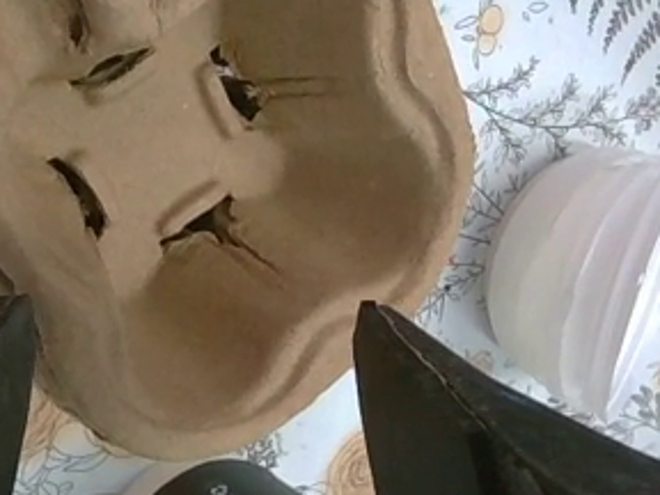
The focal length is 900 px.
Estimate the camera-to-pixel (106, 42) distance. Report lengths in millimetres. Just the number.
149
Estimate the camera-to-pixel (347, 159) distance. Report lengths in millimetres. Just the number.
212
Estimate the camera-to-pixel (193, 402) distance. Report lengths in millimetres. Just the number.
184
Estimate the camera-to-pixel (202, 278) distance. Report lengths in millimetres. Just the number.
206
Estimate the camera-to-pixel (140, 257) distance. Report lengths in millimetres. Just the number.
208
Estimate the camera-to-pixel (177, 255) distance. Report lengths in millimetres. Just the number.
210
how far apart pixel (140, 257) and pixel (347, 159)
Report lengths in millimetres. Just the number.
53
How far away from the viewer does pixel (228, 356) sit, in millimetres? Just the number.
195
